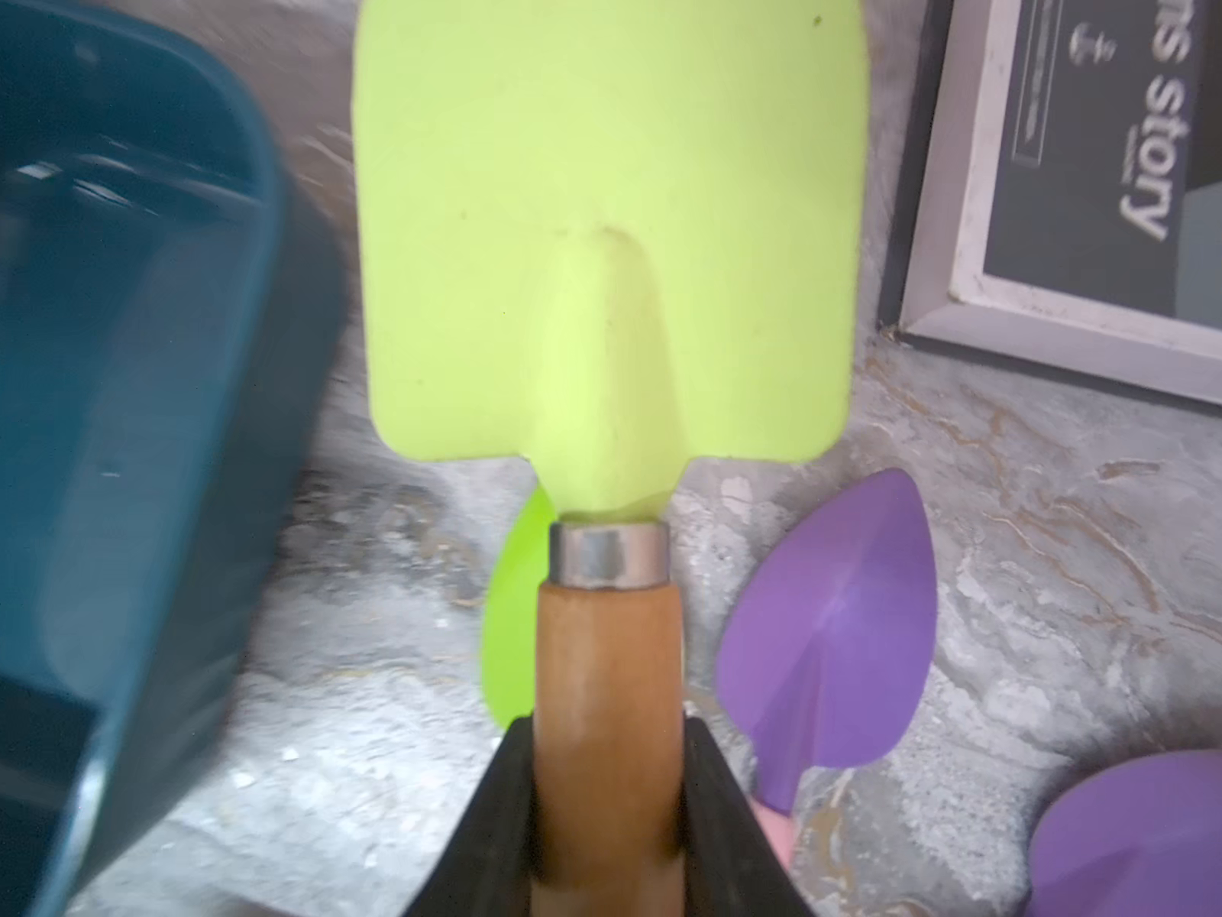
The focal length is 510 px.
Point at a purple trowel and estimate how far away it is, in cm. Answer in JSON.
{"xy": [826, 651], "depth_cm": 18.4}
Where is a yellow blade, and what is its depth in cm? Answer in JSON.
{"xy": [612, 160], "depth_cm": 7.5}
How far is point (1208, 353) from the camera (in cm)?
15.6
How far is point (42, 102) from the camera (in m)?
0.184
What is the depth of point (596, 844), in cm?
6.5
